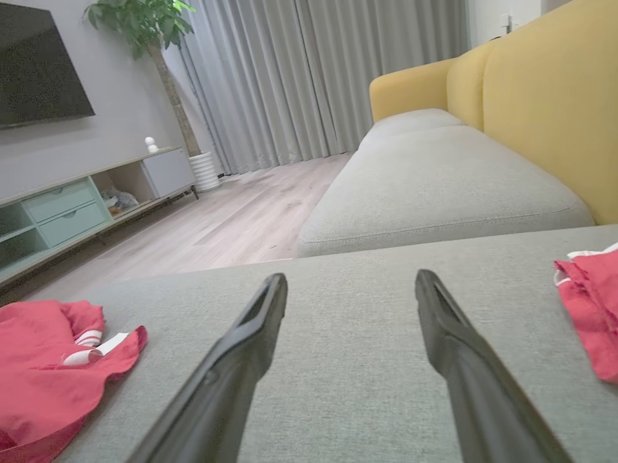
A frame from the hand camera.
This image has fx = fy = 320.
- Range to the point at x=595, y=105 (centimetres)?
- around 49.6 cm
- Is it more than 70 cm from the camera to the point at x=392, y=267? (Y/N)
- N
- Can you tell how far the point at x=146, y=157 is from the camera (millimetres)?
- around 2675 mm
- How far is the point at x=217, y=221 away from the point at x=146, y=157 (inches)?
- around 35.9 in
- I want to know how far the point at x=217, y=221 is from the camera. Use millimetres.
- around 2270 mm
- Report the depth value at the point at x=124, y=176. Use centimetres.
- around 272.7 cm
